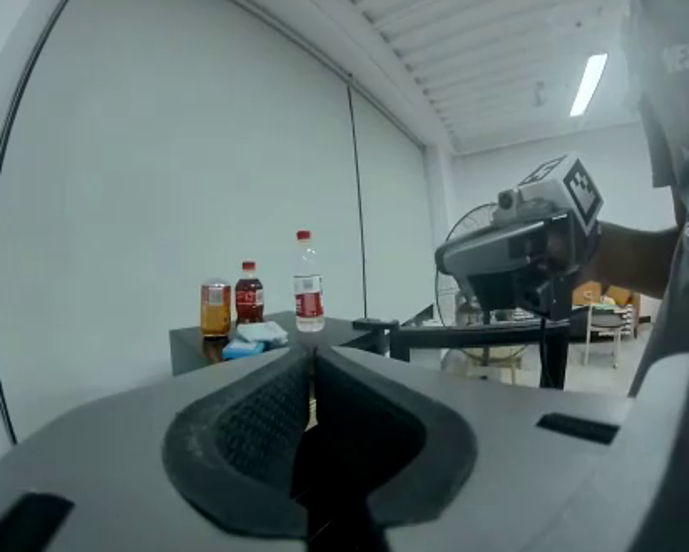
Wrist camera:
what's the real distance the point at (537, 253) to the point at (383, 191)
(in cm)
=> Approx. 194.6 centimeters.
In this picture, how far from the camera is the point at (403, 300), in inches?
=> Approx. 87.5 inches.
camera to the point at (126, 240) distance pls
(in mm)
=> Approx. 595 millimeters.
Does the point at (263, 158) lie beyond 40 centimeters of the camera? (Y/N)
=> Y.
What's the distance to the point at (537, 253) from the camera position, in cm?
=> Approx. 17.6 centimeters.
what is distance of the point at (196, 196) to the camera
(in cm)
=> Approx. 76.8 centimeters.
